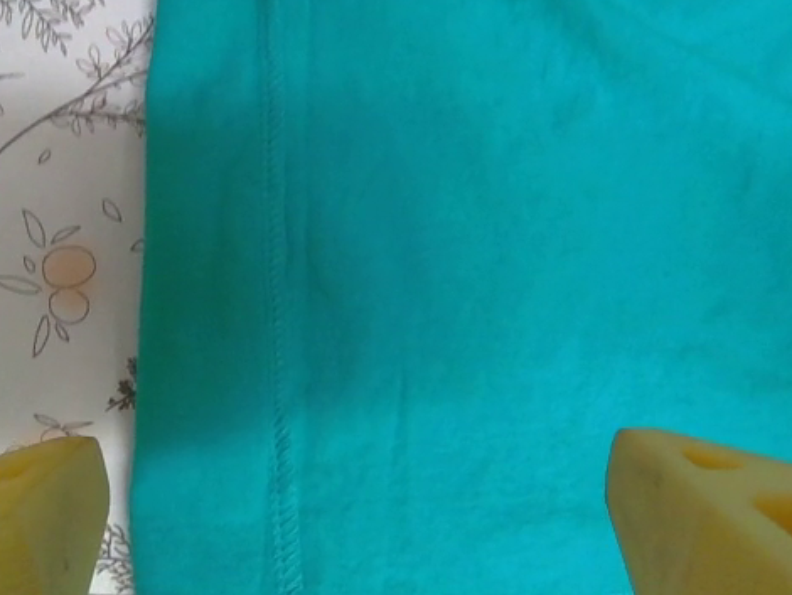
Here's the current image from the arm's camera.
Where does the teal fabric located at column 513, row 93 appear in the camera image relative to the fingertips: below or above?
The teal fabric located at column 513, row 93 appears above the fingertips in the camera image.
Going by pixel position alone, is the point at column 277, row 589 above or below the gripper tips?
The point at column 277, row 589 appears below the gripper tips in the picture.
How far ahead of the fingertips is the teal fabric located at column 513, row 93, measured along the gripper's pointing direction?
It's 13.7 centimetres.
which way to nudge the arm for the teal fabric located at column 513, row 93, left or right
Right, that's it.
